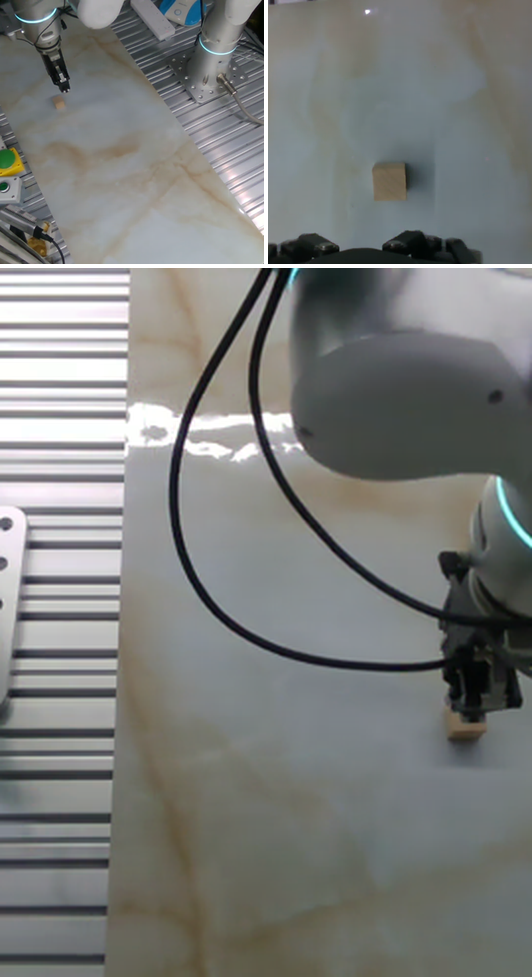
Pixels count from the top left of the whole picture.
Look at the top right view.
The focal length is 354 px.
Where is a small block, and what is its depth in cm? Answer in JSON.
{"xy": [389, 182], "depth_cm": 32.7}
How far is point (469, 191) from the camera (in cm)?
34.9
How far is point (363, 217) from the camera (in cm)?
36.3
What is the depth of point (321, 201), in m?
0.366
